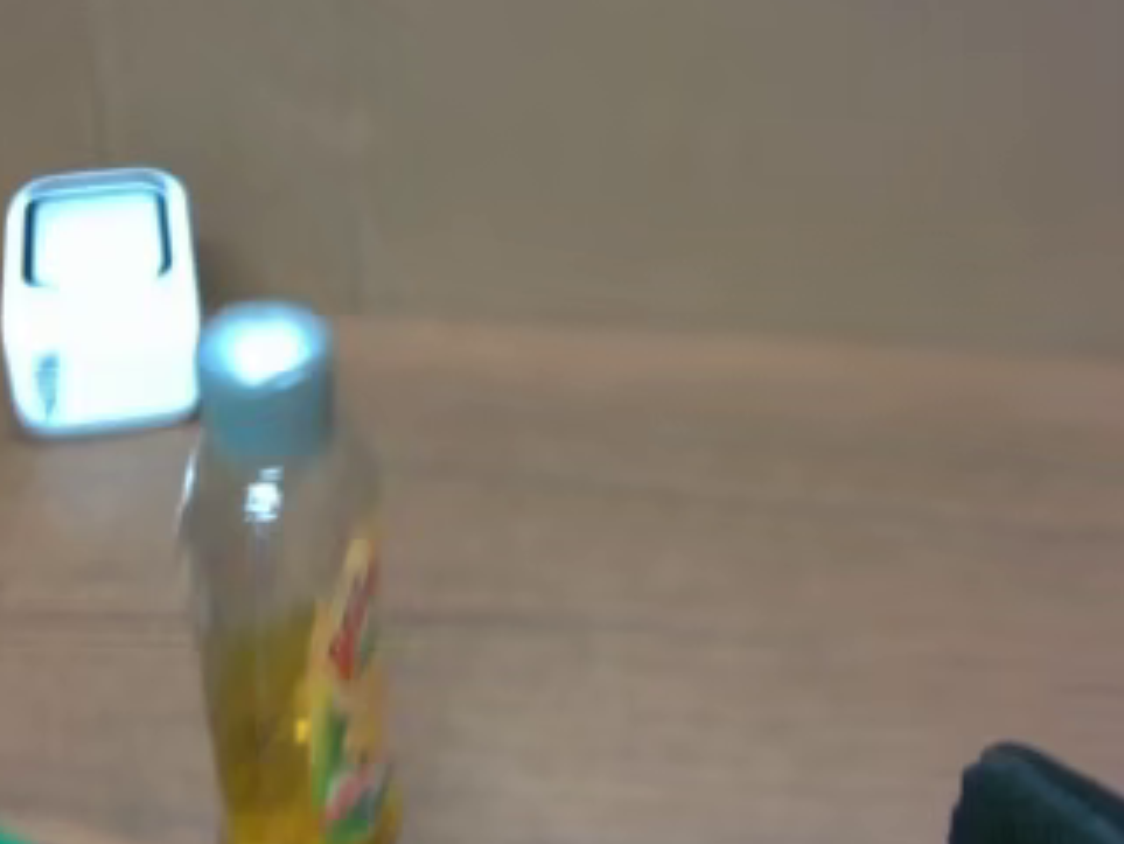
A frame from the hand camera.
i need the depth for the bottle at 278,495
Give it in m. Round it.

about 0.25 m

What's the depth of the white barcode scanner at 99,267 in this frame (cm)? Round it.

about 55 cm

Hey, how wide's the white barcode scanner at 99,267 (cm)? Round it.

about 9 cm

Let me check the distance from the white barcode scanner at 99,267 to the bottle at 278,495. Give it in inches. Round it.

about 13 in

